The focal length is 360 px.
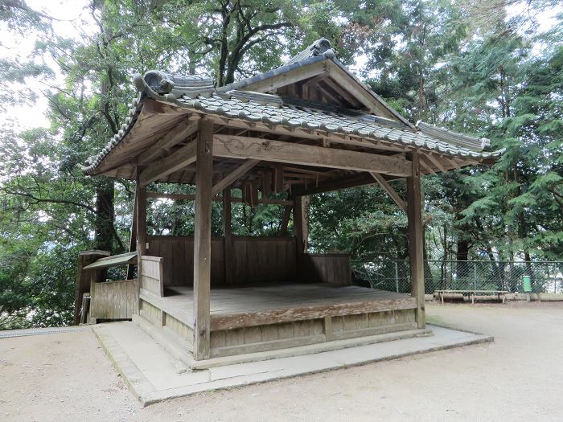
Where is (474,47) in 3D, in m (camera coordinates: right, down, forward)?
(6.62, -5.59, 12.27)

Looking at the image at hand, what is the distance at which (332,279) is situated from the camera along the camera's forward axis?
24.1ft

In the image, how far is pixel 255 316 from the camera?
4105 millimetres

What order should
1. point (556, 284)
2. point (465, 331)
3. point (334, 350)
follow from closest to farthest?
point (334, 350) < point (465, 331) < point (556, 284)

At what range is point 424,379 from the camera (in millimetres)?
3637

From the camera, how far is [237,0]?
34.7ft

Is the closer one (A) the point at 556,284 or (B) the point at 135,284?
(B) the point at 135,284

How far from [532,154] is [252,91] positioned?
9.80 meters

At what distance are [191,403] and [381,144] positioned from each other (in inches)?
140

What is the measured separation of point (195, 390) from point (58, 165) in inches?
353

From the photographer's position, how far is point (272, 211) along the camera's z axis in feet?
38.4

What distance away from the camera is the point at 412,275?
213 inches

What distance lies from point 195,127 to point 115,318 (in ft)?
15.6

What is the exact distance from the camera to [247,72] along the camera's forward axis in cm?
1295

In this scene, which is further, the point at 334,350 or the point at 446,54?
the point at 446,54

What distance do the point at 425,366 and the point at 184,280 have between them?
4.54 m

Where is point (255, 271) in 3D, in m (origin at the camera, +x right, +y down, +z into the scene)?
(-0.56, 1.29, 7.66)

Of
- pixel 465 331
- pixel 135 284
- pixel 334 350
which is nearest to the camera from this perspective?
pixel 334 350

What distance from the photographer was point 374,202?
11.3 m

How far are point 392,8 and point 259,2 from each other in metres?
5.06

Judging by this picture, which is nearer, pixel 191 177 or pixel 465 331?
pixel 465 331

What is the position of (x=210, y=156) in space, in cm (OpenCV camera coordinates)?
(-77, -59, 388)

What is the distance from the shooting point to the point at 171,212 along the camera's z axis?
424 inches
